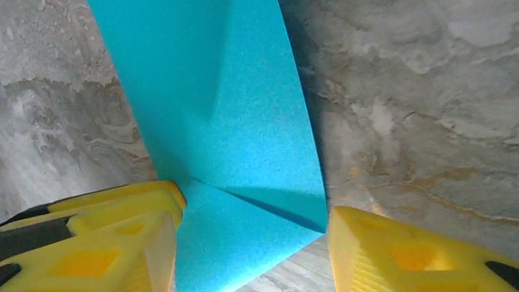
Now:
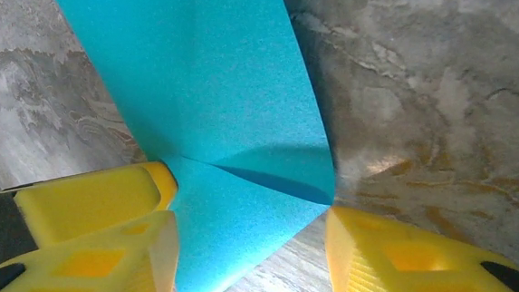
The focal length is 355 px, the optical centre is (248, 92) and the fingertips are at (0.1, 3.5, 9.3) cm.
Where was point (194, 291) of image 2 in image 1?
out of view
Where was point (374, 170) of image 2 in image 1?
[332, 177]
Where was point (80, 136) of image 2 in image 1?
[91, 157]
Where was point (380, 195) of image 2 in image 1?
[339, 197]
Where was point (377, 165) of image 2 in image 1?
[334, 173]
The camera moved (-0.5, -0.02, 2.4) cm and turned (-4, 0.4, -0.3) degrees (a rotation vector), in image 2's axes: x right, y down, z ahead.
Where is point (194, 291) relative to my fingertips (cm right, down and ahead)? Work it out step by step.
In image 1: out of view, so can't triangulate
Depth ≈ 16.8 cm
Right of the camera = (x - centre x) * depth / focal length = (194 - 248) * 16.8 / 355 = -2.6 cm
Down from the camera = (y - centre y) * depth / focal length = (291 - 92) * 16.8 / 355 = 9.4 cm
From the fingertips = (right, down, depth) - fingertips = (-2.6, 9.4, 16.8) - (0.1, 3.5, 9.3) = (-2.7, 5.9, 7.5) cm
Is that point where the fingertips would close? no
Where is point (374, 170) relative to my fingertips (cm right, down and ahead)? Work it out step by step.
In image 1: (332, 177)
Lens distortion: small
Corrected for the turn = (332, 177) rotated by (4, -0.4, 0.3) degrees = (328, 151)
Disparity in x = 328 - 374 = -46 px
Pixels from centre = 328 - 248 = 80 px
Depth = (focal length * move right - pixels from centre * move ahead) / disparity = (355 * (-0.5) - 80 * 2.4) / (-46) = (-177.5 - 192) / (-46) = -369.5 / (-46) = 8.0 cm
Right of the camera = (x - centre x) * depth / focal length = (374 - 248) * 8.0 / 355 = 2.8 cm
Down from the camera = (y - centre y) * depth / focal length = (170 - 92) * 8.0 / 355 = 1.8 cm
From the fingertips = (right, down, depth) - fingertips = (2.8, 1.8, 8.0) - (0.1, 3.5, 9.3) = (2.7, -1.7, -1.3) cm
Is that point where the fingertips would close? no
